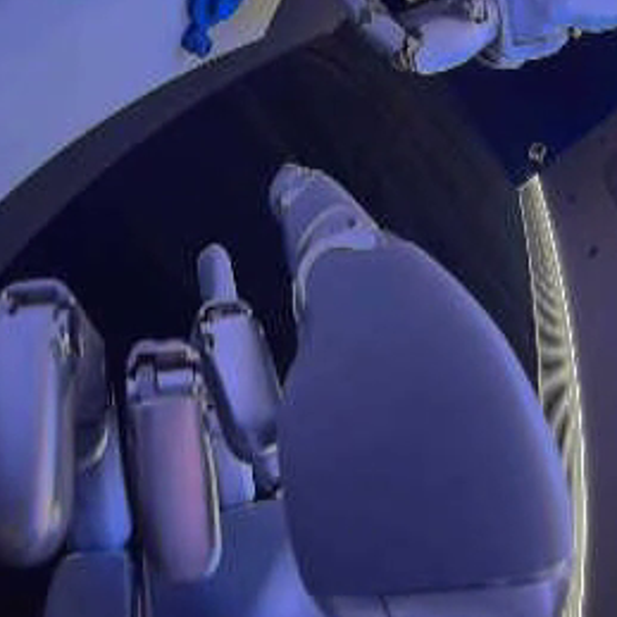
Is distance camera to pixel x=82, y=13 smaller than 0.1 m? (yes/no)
No
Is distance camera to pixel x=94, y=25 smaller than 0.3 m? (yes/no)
Yes
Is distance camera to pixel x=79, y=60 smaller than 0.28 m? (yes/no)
Yes
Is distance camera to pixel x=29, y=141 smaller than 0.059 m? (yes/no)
No
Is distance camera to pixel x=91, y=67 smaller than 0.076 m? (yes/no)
No
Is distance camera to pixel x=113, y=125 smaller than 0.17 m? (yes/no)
No
